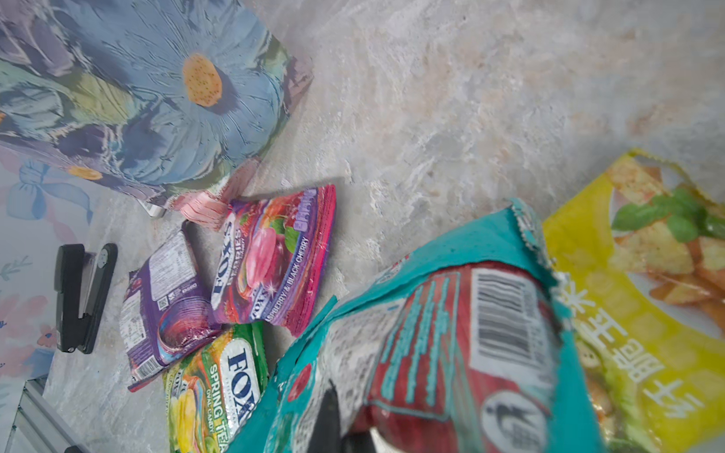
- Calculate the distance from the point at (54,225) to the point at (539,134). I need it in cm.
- 75 centimetres
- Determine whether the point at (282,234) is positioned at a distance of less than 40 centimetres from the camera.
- yes
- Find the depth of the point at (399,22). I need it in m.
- 0.31 metres
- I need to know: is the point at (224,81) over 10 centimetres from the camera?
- yes
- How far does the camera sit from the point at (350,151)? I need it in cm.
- 30 centimetres
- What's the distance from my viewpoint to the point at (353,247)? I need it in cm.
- 27 centimetres
